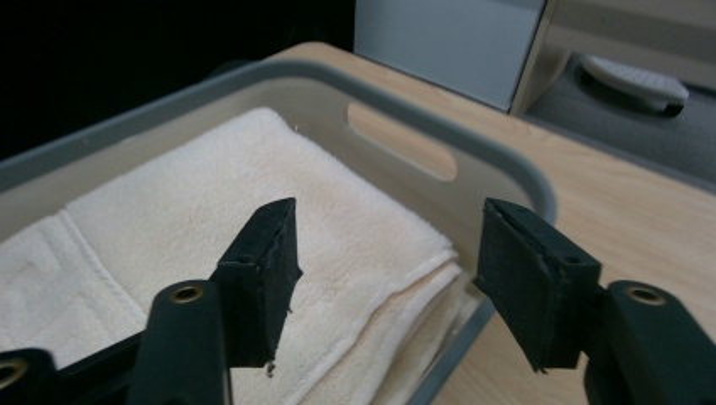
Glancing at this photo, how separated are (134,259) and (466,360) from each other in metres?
0.166

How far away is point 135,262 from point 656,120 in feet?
5.882

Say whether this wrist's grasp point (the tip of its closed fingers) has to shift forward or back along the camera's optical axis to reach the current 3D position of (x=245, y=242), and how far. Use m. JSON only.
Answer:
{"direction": "back", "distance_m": 0.034}

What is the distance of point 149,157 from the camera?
20.2cm

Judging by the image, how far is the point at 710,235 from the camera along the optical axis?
0.250 meters

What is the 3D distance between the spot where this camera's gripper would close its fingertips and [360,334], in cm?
6.0

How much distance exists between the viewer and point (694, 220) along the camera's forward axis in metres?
0.260

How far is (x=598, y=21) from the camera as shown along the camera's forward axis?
1.038 m

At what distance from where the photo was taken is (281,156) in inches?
7.65

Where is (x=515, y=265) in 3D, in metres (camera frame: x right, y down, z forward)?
(0.036, 0.014, 0.082)

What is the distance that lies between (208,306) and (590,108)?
5.728ft

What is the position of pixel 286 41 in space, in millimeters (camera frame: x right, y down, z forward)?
(-231, -533, 1200)

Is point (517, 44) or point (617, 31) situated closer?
point (617, 31)

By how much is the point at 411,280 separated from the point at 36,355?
0.126 meters

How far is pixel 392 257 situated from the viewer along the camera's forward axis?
16.7 cm

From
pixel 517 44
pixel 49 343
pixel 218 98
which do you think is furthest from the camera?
pixel 517 44

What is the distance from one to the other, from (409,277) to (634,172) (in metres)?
0.251

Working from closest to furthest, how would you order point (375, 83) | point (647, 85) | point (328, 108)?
point (328, 108) < point (375, 83) < point (647, 85)

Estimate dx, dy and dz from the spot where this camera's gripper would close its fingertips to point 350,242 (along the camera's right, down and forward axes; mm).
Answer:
(-12, 10, 60)

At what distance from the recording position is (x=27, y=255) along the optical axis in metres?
0.161

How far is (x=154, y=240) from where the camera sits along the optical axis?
0.160 metres

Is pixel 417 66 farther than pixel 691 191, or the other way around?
pixel 417 66

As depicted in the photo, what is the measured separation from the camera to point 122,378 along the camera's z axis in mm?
63

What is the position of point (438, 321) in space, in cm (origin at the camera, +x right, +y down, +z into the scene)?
(4.5, 6.5, 20.0)

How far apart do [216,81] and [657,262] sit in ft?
0.976

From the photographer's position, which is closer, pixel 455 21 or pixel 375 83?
pixel 375 83

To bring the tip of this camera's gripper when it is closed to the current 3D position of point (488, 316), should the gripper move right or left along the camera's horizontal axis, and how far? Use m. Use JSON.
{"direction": "right", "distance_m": 0.028}
